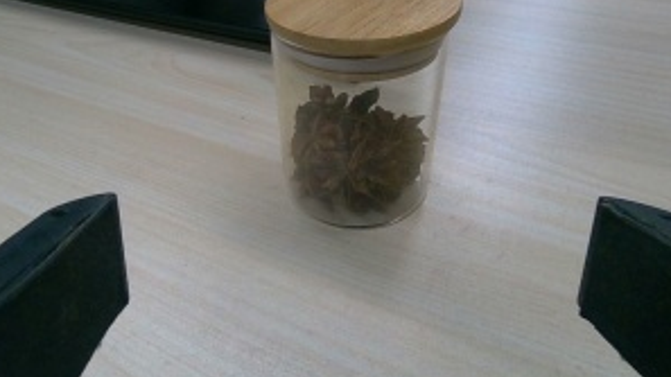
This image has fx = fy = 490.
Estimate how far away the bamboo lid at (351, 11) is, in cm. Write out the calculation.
Real size ≈ 6.4 cm
Edges: (265, 11), (459, 11)
Size in the image = 459 - 265 = 194 px
Distance from the camera = focal length × real size / size in the image = 490 × 6.4 / 194 = 16.2 cm
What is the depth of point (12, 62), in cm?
33.8
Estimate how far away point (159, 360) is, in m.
0.165
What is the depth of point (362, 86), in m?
0.160
